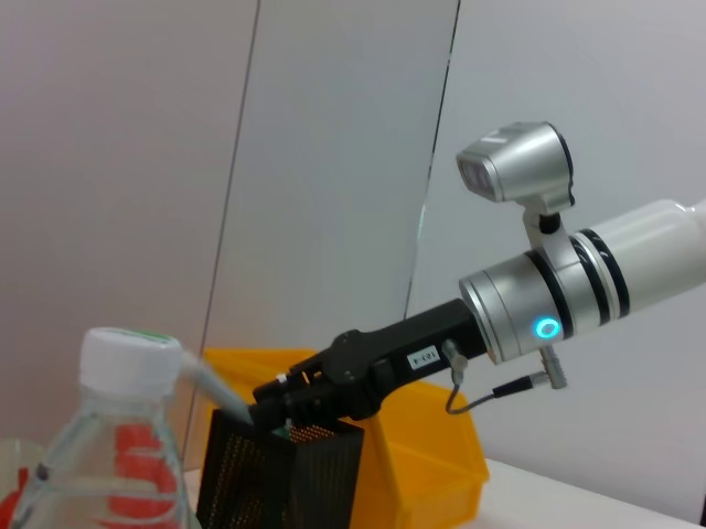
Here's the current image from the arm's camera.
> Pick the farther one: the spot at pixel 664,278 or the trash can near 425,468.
The trash can near 425,468.
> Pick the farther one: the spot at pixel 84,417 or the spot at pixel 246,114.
The spot at pixel 246,114.
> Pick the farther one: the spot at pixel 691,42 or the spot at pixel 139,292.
The spot at pixel 691,42.
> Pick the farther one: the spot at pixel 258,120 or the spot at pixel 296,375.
The spot at pixel 258,120.
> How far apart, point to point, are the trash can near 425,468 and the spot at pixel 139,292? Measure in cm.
28.1 cm.
